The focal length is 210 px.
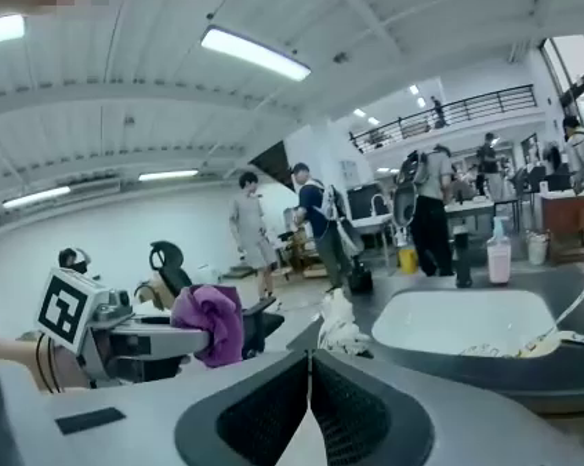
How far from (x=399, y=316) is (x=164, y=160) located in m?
4.367

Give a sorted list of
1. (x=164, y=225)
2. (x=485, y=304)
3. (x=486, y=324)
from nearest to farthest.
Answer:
(x=486, y=324), (x=485, y=304), (x=164, y=225)

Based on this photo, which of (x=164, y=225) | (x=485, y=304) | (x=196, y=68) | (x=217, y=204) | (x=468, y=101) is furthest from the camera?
(x=217, y=204)

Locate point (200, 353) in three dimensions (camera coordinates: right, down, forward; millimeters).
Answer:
(-106, 135, 207)

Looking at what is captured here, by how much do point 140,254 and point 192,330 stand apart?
519.1 centimetres

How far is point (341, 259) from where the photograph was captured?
8.023ft

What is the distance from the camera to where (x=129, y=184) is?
4.026 metres

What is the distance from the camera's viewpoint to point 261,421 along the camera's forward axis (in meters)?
0.065

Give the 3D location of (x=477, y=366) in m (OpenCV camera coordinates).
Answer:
(0.314, 0.224, 0.238)

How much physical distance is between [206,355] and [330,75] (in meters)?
3.603

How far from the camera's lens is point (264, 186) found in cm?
491.6

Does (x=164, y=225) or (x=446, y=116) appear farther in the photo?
(x=164, y=225)

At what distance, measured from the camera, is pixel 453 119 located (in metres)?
2.811

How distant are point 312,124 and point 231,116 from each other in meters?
1.362

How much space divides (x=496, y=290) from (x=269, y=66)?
8.189 feet

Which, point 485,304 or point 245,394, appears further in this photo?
point 485,304

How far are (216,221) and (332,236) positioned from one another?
378.4cm

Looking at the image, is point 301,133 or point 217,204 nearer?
point 301,133

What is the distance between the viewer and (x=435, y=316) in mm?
423

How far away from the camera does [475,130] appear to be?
2.587 m

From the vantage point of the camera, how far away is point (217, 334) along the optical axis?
0.690 ft

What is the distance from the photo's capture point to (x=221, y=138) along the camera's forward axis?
3.987 meters

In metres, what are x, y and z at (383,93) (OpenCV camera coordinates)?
(1.375, -2.218, 2.788)
